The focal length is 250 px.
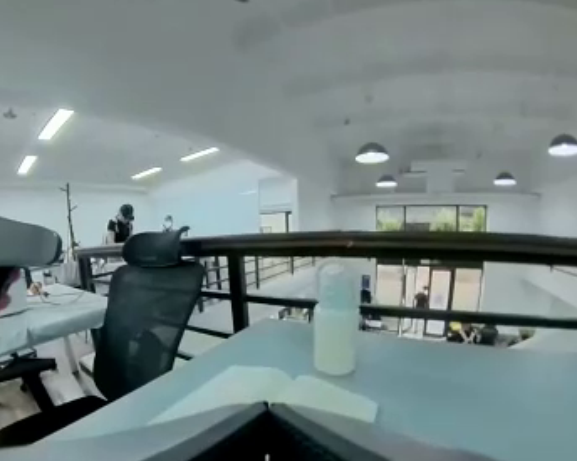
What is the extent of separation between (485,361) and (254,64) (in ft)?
13.71

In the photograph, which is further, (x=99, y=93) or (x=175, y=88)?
(x=175, y=88)

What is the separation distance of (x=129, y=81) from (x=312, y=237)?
247.4cm

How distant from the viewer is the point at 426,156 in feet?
18.36

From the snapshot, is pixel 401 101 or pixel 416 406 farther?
pixel 401 101

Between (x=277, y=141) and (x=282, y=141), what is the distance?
0.16m

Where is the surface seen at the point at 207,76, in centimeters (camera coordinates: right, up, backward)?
(-93.2, 188.5, -283.3)

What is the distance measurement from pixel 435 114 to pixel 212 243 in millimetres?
5063

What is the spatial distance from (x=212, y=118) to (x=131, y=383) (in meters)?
3.00

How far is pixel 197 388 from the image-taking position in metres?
0.38

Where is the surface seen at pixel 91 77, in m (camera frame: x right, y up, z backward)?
(-1.631, 1.398, -1.737)

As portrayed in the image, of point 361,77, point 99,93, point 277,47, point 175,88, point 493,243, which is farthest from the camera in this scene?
point 361,77

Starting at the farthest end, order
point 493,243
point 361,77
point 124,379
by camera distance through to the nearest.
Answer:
point 361,77
point 124,379
point 493,243

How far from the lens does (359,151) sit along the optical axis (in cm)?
391.1

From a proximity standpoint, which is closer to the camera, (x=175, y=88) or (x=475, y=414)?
(x=475, y=414)

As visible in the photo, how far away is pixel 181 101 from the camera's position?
257.7 centimetres

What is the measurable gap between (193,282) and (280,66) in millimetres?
3861

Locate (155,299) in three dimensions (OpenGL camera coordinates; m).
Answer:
(-0.487, -0.238, -0.826)

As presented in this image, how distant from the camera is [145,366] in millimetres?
709

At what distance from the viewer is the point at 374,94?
4.13 m

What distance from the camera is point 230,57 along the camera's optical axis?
3087mm

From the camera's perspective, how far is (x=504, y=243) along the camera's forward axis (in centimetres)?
55.2

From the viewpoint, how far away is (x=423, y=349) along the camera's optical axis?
0.50 metres
